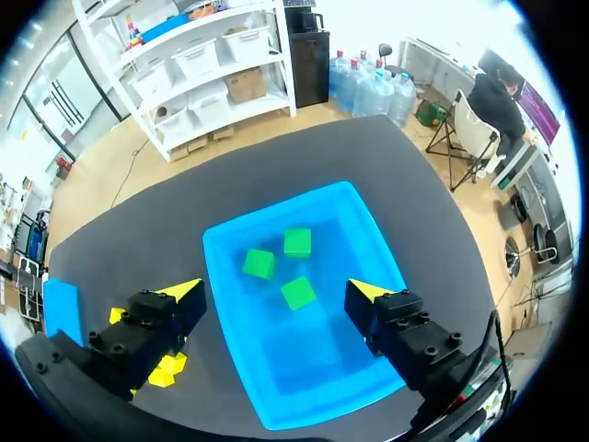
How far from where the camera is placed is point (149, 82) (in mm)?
805

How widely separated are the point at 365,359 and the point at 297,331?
0.315ft

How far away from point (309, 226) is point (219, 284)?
135 mm

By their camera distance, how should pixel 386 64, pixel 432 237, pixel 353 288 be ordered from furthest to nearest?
pixel 386 64 → pixel 432 237 → pixel 353 288

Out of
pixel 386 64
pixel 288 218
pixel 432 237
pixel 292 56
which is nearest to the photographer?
pixel 288 218

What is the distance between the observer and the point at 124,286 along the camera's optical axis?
24.7 cm

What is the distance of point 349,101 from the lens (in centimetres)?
129.5

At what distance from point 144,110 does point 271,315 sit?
1438mm

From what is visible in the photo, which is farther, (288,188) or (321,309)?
(288,188)

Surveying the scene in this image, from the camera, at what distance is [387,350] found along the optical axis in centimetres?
6.5

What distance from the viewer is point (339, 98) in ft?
4.49

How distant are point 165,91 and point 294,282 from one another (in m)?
1.41

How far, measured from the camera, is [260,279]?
0.23 metres

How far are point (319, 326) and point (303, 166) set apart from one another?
0.777 ft

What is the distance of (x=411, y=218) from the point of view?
249 mm

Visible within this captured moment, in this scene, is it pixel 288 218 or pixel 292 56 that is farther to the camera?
pixel 292 56

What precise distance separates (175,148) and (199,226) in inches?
58.47

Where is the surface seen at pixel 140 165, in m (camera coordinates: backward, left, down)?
(-1.487, 1.398, -0.489)

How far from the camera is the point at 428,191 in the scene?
0.871 feet

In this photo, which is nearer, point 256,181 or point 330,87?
point 256,181

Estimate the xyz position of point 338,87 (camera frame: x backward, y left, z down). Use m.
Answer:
(-1.286, -0.446, -1.040)

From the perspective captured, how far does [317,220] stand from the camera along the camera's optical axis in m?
0.24

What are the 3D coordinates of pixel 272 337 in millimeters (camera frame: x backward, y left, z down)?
(-200, 12, 146)
